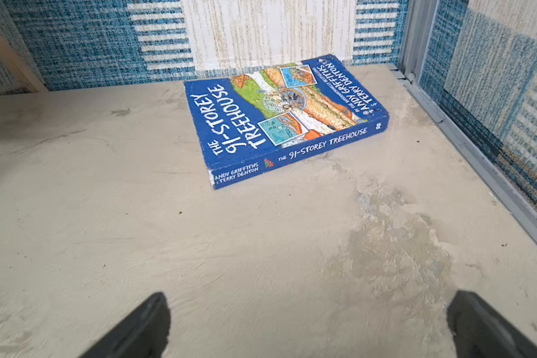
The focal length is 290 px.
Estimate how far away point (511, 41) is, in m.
0.325
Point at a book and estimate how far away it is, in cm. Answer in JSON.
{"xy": [272, 117], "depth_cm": 31.2}
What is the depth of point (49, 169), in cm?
28.8
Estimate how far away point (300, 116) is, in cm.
31.4
